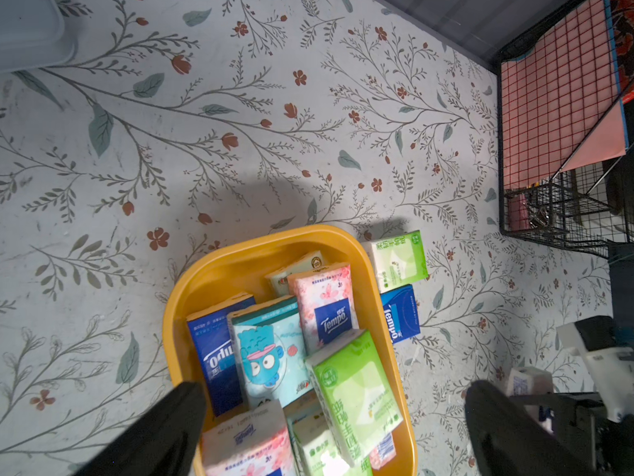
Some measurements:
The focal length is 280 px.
The spot at pixel (525, 331): more than 40 inches from the lens or not? (yes/no)
=> no
Based on this photo, what's the distance between the spot at pixel (387, 116) and the spot at pixel (470, 11)? Use a full sentence.
=> From the spot at pixel (387, 116) to the spot at pixel (470, 11) it is 8.8 inches.
I'd like the distance from the camera to the spot at pixel (387, 116). Use a full sentence.
=> The camera depth at the spot at pixel (387, 116) is 13.7 inches.
Between the spot at pixel (525, 305) and the spot at pixel (486, 430), which is nearer the lens? Use a full sentence.
=> Out of the spot at pixel (486, 430) and the spot at pixel (525, 305), closest to the camera is the spot at pixel (486, 430).
Can you measure the spot at pixel (8, 23) to the spot at pixel (525, 305)? Use a full sentence.
=> distance from the spot at pixel (8, 23) to the spot at pixel (525, 305) is roughly 24.4 inches
The spot at pixel (8, 23) vs the spot at pixel (470, 11), which is nearer the lens? Use a full sentence.
=> Between the spot at pixel (470, 11) and the spot at pixel (8, 23), the nearer to the camera turns out to be the spot at pixel (8, 23).
What's the distance from my viewpoint to the spot at pixel (591, 315)? Use a full sentence.
=> The range from the camera to the spot at pixel (591, 315) is 19.7 inches.
